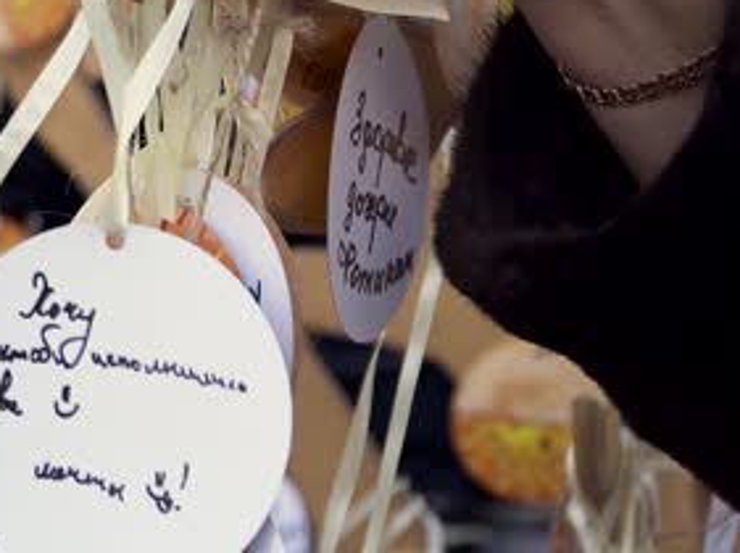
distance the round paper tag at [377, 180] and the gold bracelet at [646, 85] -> ~4 inches
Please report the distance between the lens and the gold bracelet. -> ~35 inches
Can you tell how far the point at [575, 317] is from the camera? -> ~35 inches
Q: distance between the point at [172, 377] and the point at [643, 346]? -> ~7 inches
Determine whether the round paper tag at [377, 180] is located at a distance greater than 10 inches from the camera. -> yes
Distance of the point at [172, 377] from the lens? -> ~32 inches
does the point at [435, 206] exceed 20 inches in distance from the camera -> yes
